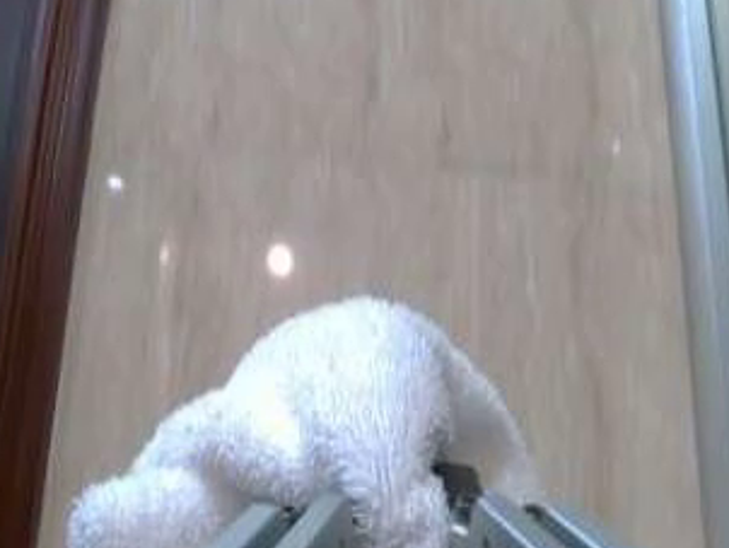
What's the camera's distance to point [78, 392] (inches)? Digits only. 25.1
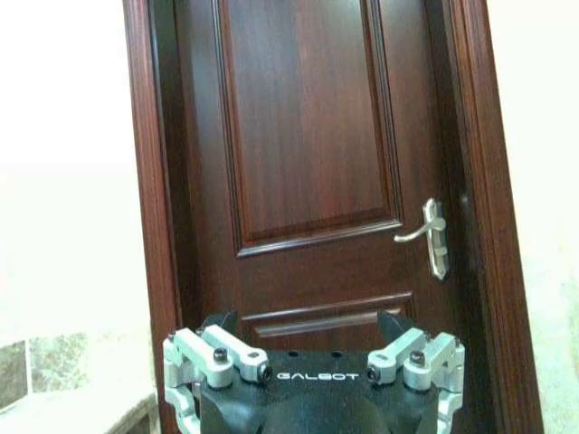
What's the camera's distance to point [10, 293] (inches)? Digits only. 30.4
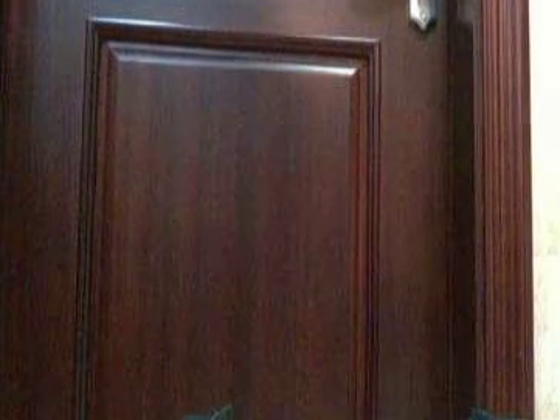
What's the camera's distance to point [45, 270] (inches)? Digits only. 29.9
